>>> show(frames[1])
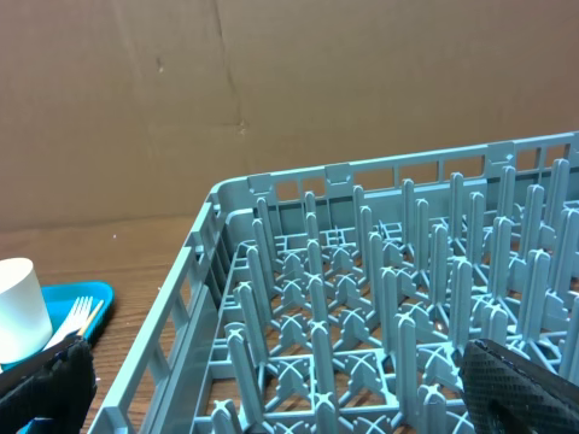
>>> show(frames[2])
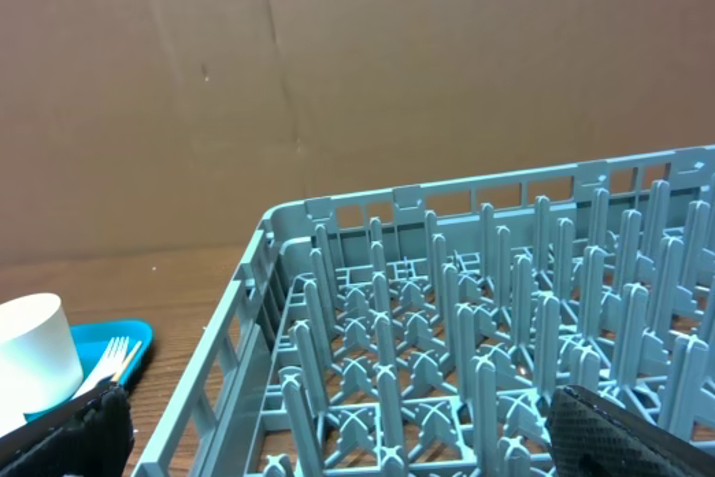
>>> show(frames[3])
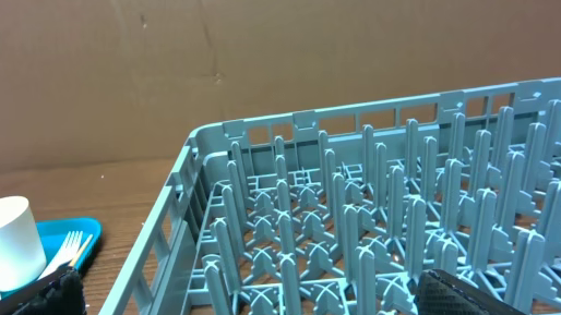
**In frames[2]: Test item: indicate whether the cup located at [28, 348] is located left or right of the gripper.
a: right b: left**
b

